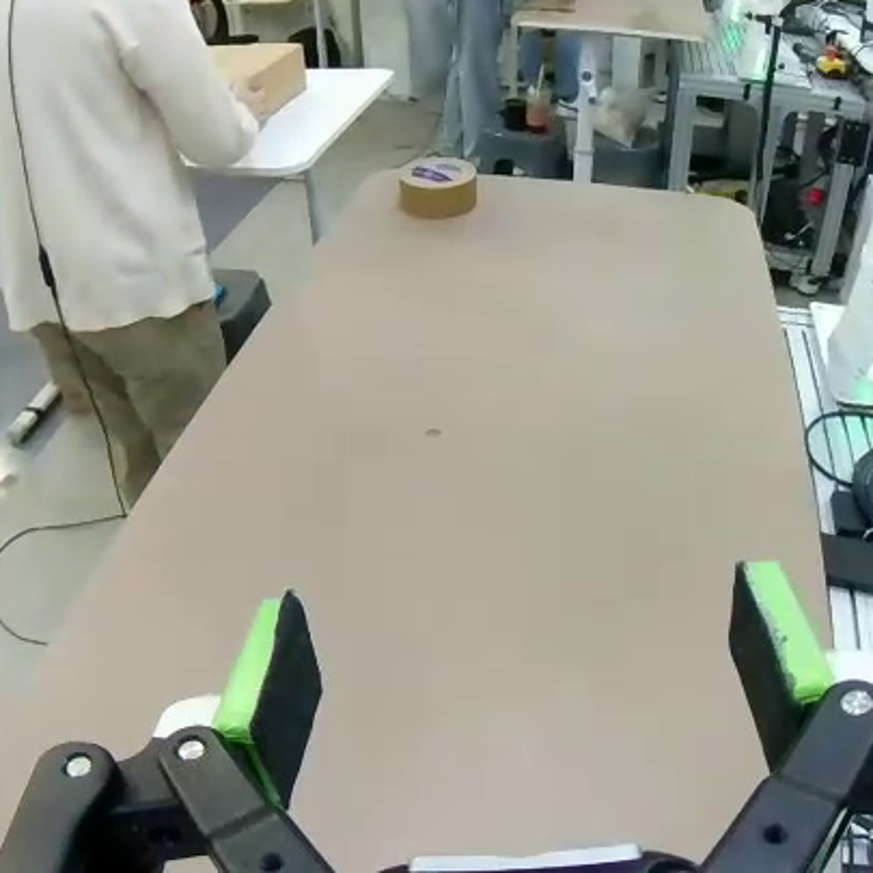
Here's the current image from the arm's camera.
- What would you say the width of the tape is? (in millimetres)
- 104 mm.
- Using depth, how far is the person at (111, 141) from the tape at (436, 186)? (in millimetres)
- 461 mm.
